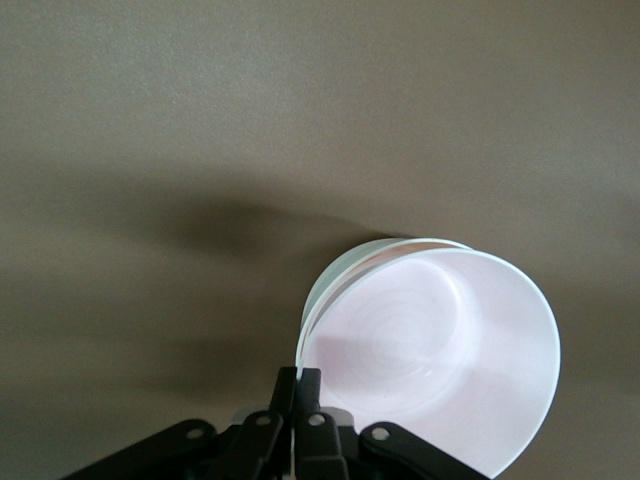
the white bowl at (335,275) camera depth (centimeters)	19.3
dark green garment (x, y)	Not visible.
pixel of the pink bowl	(440,349)
